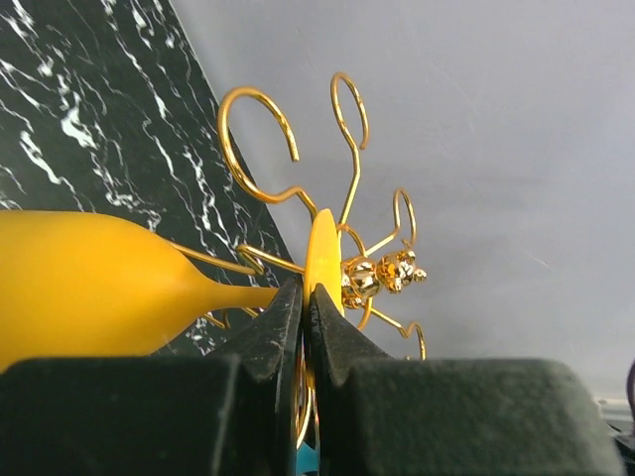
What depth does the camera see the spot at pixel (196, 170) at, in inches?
about 21.3 inches
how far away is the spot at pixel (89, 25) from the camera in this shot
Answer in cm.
about 42.7 centimeters
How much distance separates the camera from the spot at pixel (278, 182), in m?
about 0.675 meters
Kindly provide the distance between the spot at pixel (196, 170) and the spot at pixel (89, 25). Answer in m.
about 0.202 meters
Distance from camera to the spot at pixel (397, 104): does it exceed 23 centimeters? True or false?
true
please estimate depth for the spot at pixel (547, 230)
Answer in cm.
about 54.9 centimeters
